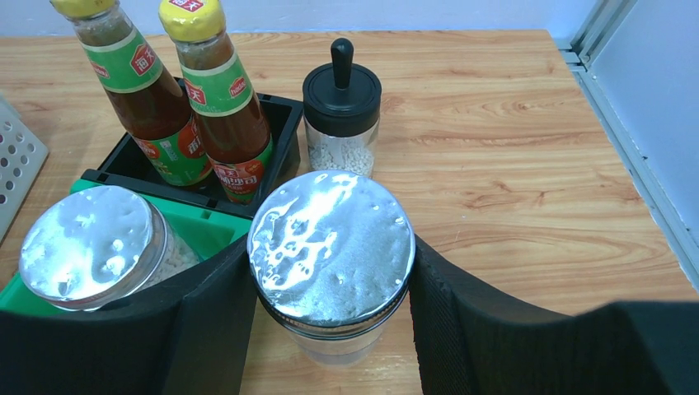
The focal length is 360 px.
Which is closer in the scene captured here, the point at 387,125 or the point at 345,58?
the point at 345,58

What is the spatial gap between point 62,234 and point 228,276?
4.17 inches

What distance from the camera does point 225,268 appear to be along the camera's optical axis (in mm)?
104

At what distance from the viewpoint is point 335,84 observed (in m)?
0.271

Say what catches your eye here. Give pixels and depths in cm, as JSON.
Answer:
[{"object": "shaker", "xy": [330, 242], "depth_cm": 11.6}]

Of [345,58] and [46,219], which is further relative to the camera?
[345,58]

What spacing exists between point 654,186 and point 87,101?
2.233ft

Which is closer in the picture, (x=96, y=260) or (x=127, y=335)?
(x=127, y=335)

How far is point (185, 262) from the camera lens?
19.5 cm

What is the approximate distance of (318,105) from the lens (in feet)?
0.877

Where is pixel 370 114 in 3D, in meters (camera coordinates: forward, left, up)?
(0.272, -0.019, 0.062)

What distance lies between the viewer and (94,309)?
154mm

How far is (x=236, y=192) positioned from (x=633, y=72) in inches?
20.27

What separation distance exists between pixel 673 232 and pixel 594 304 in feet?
0.603

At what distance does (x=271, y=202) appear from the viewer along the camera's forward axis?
12.4cm

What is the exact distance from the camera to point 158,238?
16.6 centimetres

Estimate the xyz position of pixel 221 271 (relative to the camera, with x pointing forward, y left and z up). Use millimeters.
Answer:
(101, 36, -22)

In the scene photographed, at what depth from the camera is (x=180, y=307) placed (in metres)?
0.077
